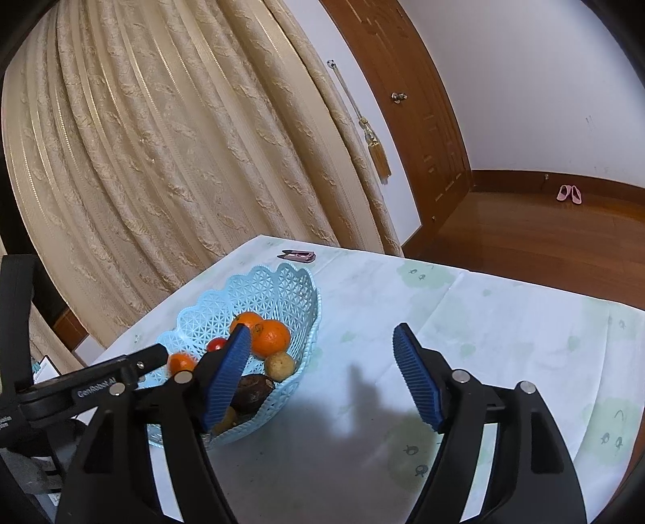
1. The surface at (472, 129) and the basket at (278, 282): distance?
224.2 cm
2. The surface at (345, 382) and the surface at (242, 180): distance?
74.1 cm
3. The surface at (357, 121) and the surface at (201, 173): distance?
77.5 cm
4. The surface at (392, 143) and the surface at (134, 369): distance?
144.5 cm
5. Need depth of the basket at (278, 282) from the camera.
26.4 cm
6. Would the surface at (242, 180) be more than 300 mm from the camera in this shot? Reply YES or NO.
YES
